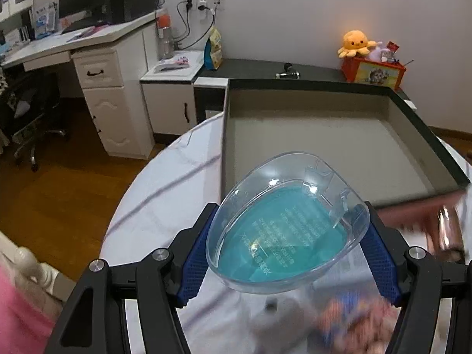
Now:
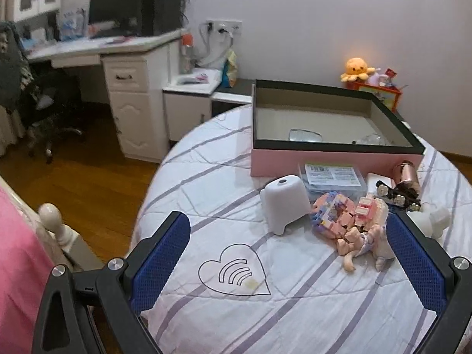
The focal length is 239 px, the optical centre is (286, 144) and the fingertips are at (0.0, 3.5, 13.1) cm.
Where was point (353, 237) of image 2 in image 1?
out of view
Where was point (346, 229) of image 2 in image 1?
[367, 347]
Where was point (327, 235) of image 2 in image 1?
[339, 351]
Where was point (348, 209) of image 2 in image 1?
[372, 317]
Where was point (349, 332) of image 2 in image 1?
out of view
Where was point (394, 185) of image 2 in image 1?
[430, 247]
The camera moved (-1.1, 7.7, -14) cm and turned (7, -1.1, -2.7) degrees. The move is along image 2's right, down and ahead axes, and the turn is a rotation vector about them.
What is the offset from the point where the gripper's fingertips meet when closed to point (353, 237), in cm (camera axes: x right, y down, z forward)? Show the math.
Same point in image 1: out of view, so can't triangulate
Depth ≈ 22.7 cm
Right of the camera ≈ 7.0 cm
Down from the camera ≈ 9.7 cm
From the fingertips = (right, down, depth) - fingertips = (7.0, 9.7, 22.7) - (0.0, 3.5, 13.1) = (7.0, 6.2, 9.6) cm
Would closing now pinch that exact spot? no
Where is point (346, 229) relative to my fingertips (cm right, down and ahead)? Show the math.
Same point in image 1: (367, 347)
Lens distortion: too large to triangulate
Depth ≈ 25.0 cm
Right of the camera ≈ 6.8 cm
Down from the camera ≈ 9.5 cm
From the fingertips = (right, down, depth) - fingertips = (6.8, 9.5, 25.0) - (0.0, 3.5, 13.1) = (6.8, 6.0, 11.9) cm
Would closing now pinch that exact spot? no
